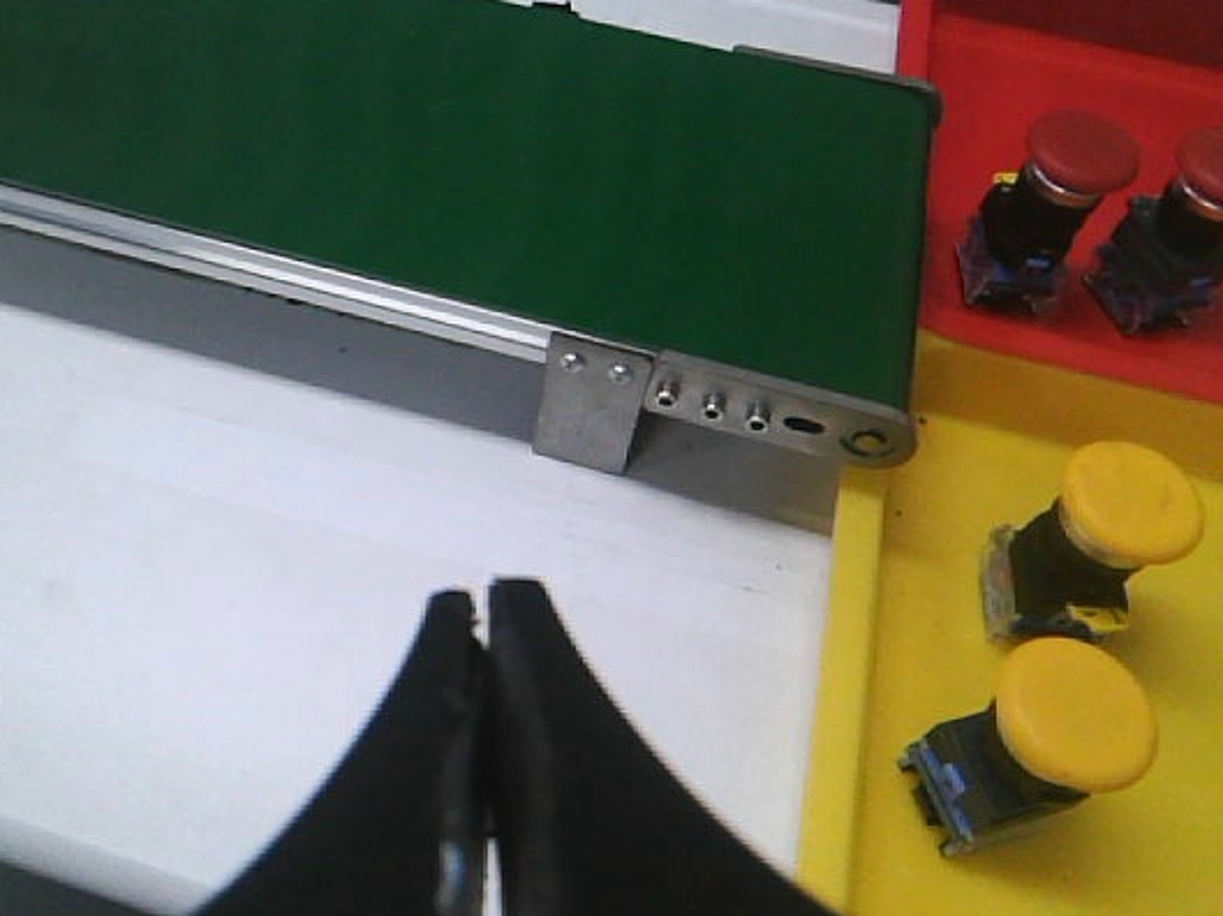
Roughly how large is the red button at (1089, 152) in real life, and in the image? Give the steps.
Actual size: about 3.6 cm
Edge pixels: (1029, 152), (1138, 152)
Size in the image = 1138 - 1029 = 109 px
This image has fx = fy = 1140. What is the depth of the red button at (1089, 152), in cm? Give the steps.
Distance = focal length * actual size / size in the image = 1140 * 3.6 / 109 = 37.7 cm
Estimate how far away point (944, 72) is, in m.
0.536
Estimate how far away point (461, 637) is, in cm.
9.9
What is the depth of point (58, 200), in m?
0.376
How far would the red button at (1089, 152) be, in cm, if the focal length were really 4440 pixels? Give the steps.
Distance = focal length * actual size / size in the image = 4440 * 3.6 / 109 = 146.6 cm
